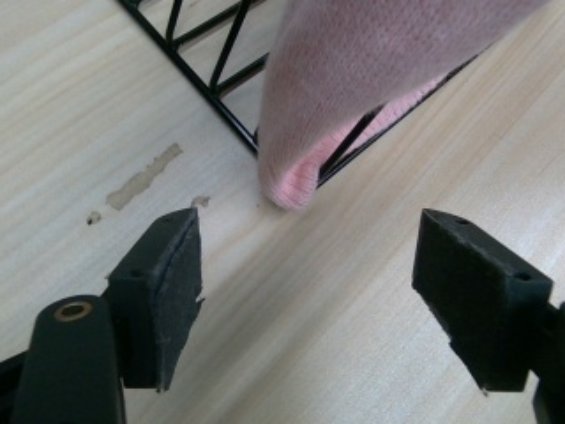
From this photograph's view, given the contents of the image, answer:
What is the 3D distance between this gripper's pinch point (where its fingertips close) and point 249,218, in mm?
56

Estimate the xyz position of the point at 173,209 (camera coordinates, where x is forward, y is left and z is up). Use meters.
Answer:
(0.163, 0.046, 0.001)

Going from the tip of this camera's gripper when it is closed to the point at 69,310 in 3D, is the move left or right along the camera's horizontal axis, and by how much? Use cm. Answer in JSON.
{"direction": "left", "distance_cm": 4.5}

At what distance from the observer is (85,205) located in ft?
0.522

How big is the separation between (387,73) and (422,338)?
0.119 meters

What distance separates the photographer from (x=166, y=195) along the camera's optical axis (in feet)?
0.539

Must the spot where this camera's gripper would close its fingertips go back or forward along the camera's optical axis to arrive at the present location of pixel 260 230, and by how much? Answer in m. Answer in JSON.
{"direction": "forward", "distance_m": 0.051}

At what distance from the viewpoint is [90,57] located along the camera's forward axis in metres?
0.179

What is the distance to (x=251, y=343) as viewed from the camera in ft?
0.499

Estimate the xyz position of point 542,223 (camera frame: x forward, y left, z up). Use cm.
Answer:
(18.1, -12.2, -0.5)

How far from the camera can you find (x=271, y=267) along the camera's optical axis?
16.1 cm

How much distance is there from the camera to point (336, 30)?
0.263 feet

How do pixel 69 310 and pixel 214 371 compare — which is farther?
pixel 214 371

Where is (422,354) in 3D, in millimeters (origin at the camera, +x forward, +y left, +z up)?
(158, -58, -59)

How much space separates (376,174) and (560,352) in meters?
0.121

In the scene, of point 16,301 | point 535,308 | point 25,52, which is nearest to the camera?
point 535,308

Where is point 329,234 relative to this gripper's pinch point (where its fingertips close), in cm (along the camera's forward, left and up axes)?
(5.4, -1.3, -0.2)

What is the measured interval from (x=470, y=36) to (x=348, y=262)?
4.22 inches

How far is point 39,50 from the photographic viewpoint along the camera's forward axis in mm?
177

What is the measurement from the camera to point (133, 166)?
16.6cm

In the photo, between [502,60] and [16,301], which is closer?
[16,301]

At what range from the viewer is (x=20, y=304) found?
0.480 feet

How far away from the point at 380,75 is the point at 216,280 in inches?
4.17

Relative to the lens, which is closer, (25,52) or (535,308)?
(535,308)

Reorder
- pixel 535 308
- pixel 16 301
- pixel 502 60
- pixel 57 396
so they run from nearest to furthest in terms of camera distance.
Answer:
1. pixel 57 396
2. pixel 535 308
3. pixel 16 301
4. pixel 502 60

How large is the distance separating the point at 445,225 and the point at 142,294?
0.071 m

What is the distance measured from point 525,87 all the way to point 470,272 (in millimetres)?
167
